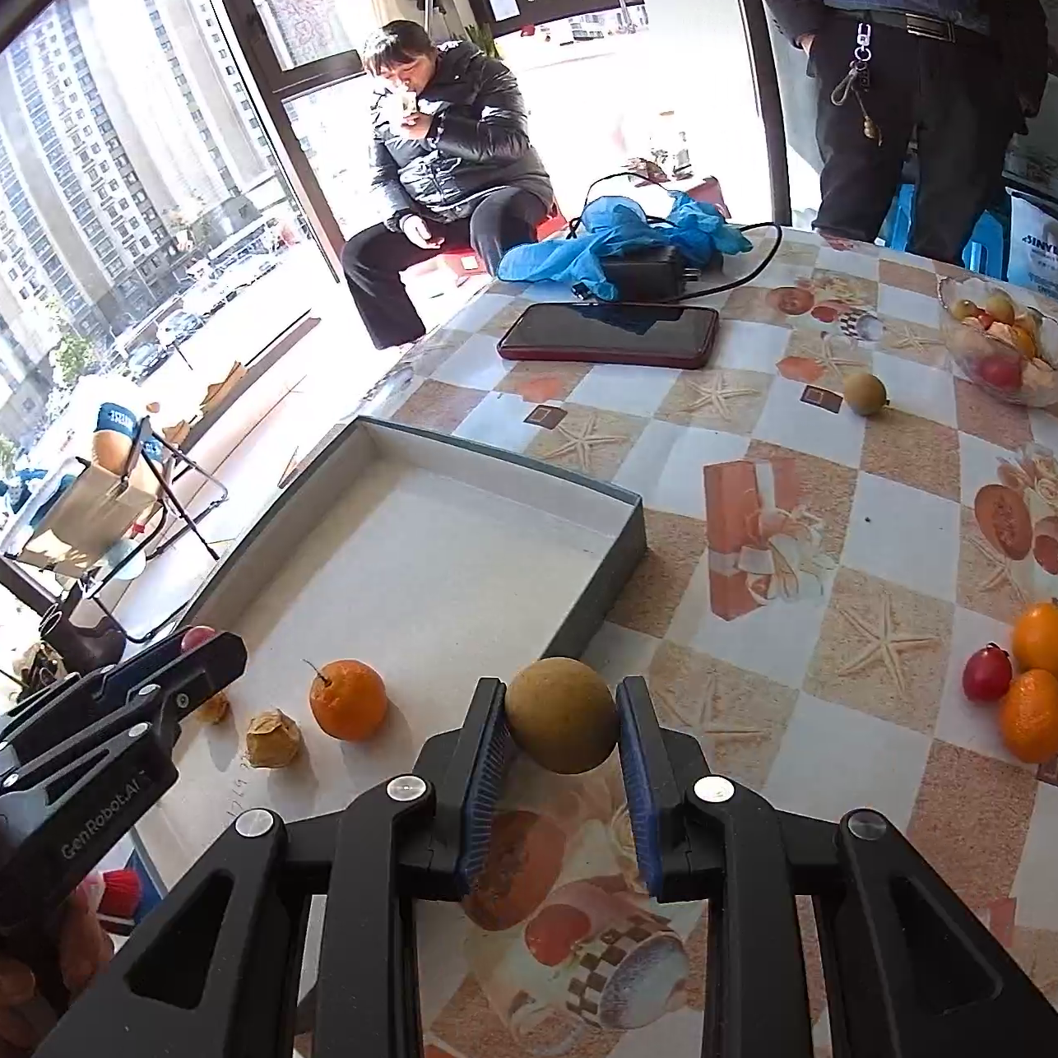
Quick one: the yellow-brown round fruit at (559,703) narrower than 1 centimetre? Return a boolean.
false
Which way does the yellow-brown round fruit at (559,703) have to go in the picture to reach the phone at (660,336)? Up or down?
up
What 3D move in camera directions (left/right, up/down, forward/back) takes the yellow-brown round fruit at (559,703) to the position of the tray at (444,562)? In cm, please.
left: 6.1 centimetres / up: 2.9 centimetres / forward: 16.0 centimetres
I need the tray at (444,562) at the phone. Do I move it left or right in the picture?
right
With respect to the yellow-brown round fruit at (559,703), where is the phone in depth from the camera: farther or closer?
farther
